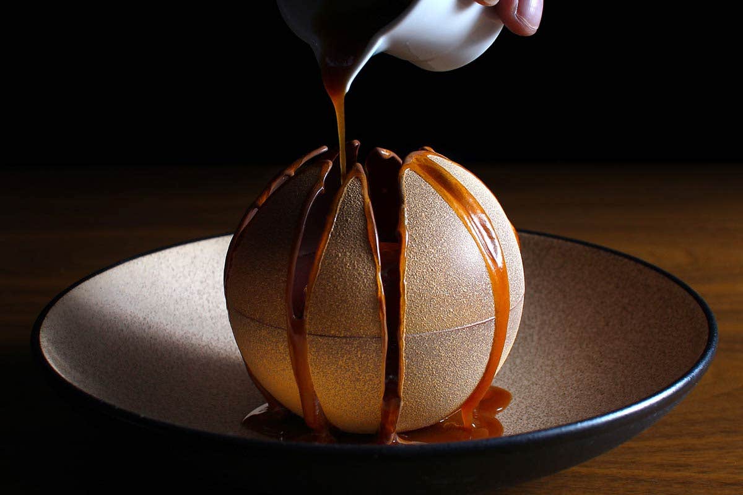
In reality, the sphere-shaped dessert at (374,289) is 9 cm wide.
Relative to the camera, the sphere-shaped dessert at (374,289) sits at a depth of 38 cm.
